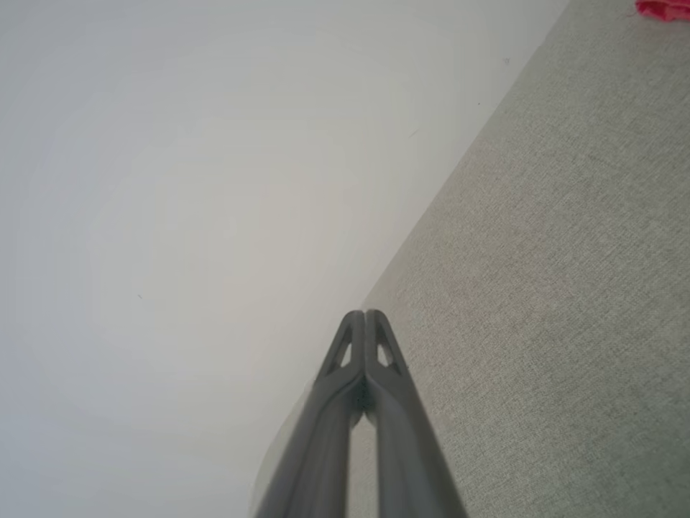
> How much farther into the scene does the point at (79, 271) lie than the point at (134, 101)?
10.7 cm
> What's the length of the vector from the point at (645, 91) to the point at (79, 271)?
70.7 cm
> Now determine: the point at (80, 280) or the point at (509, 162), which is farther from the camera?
the point at (80, 280)
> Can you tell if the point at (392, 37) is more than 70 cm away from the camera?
nope
